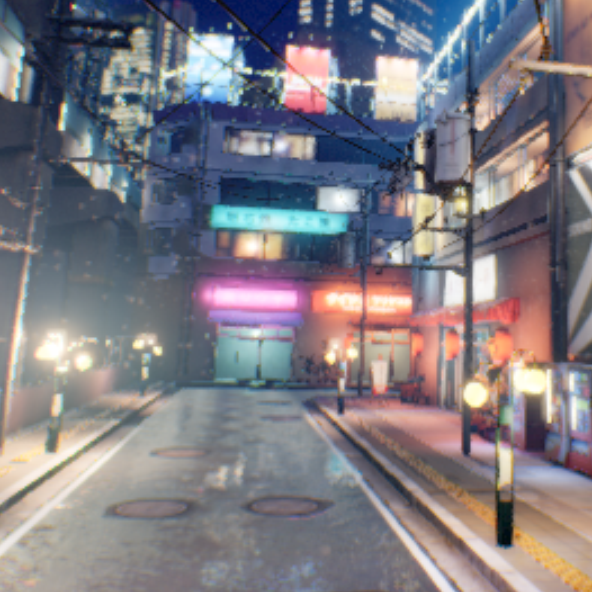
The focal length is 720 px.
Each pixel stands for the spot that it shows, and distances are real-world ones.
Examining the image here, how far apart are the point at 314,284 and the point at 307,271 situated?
87 centimetres

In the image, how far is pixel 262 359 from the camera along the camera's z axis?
45.1 metres

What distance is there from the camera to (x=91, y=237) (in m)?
36.9

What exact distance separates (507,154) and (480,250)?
11.6 ft

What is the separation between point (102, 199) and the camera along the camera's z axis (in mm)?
36501

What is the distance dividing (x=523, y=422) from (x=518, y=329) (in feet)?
11.5

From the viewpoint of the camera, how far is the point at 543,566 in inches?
333

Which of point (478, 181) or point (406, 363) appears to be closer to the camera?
point (478, 181)

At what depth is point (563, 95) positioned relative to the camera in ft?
55.7

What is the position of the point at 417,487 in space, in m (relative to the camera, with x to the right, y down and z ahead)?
(2.19, 3.22, 12.89)

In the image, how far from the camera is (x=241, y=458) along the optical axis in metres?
17.2

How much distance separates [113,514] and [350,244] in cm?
2166

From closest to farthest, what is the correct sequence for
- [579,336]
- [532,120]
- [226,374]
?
[579,336], [532,120], [226,374]

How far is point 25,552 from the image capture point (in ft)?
33.0

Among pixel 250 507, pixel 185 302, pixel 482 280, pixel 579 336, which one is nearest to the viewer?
pixel 250 507

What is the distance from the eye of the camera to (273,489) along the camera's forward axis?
13809 mm

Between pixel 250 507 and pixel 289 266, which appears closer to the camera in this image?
pixel 250 507

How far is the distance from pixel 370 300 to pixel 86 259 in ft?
50.8

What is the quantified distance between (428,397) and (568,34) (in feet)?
54.0

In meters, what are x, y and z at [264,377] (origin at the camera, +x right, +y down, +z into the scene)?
(-1.53, 4.52, 45.03)

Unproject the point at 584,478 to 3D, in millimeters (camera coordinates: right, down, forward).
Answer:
(5565, 3434, 13754)

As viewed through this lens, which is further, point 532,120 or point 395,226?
point 395,226

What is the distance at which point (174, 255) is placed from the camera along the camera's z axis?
138 ft
